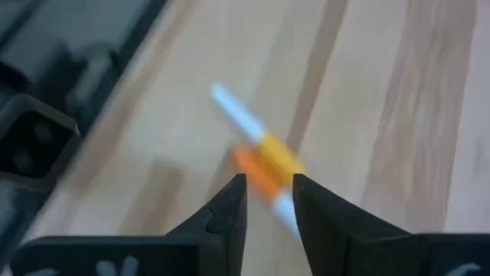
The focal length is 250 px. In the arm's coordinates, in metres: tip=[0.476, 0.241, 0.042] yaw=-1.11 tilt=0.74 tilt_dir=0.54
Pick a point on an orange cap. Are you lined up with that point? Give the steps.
Orange cap: pixel (262, 177)
Where the gripper would land if it went straight down: (268, 195)
Gap right in the picture ~ -0.003 m
Gap up in the picture ~ 0.010 m
Picture right, in the arm's axes = (cos(yaw), sin(yaw)) = (cos(-1.11), sin(-1.11)) = (0.445, -0.896)
Picture up, in the arm's axes = (-sin(yaw), cos(yaw)) = (0.896, 0.445)
Move = gap right * picture right + gap up * picture up = -0.003 * (0.445, -0.896) + 0.010 * (0.896, 0.445) = (0.008, 0.007) m
Target = tip + move = (0.476, 0.241) + (0.008, 0.007) = (0.484, 0.248) m
Length of the move = sqrt(0.008**2 + 0.007**2) = 0.011 m
Lined up (within 0.02 m)? 0.011 < 0.02, so yes
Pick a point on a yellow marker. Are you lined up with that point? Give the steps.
Yellow marker: pixel (278, 156)
Where the gripper would land if it went straight down: (268, 195)
Gap right in the picture ~ 0.007 m
Gap up in the picture ~ 0.023 m
Picture right, in the arm's axes = (cos(yaw), sin(yaw)) = (cos(-1.11), sin(-1.11)) = (0.445, -0.896)
Picture up, in the arm's axes = (-sin(yaw), cos(yaw)) = (0.896, 0.445)
Move = gap right * picture right + gap up * picture up = 0.007 * (0.445, -0.896) + 0.023 * (0.896, 0.445) = (0.024, 0.004) m
Target = tip + move = (0.476, 0.241) + (0.024, 0.004) = (0.500, 0.245) m
Length of the move = sqrt(0.024**2 + 0.004**2) = 0.024 m
Lined up (within 0.02 m)? 0.024 >= 0.02, so no
